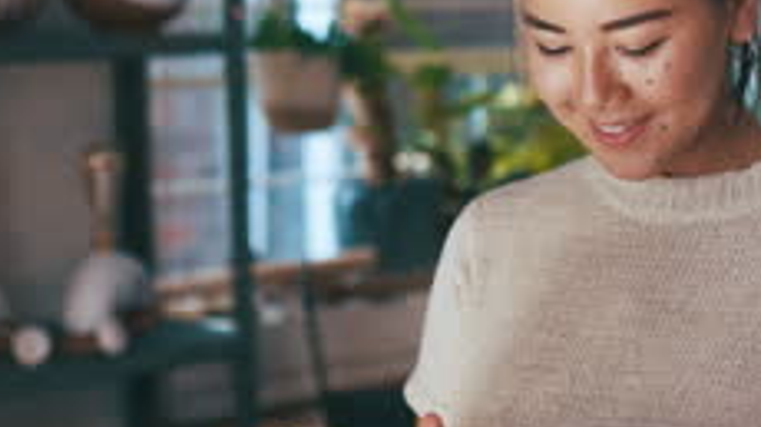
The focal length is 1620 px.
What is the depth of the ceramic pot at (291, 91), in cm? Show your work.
Edge pixels: (256, 85), (340, 85)
Real size ≈ 13.9 cm
Size in pixels = 340 - 256 = 84 px
Distance from the camera = focal length * real size / size in pixels = 1620 * 13.9 / 84 = 268.1 cm
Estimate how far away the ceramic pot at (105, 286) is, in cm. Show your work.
Edge pixels: (64, 291), (148, 291)
Real size ≈ 11.4 cm
Size in pixels = 148 - 64 = 84 px
Distance from the camera = focal length * real size / size in pixels = 1620 * 11.4 / 84 = 219.9 cm
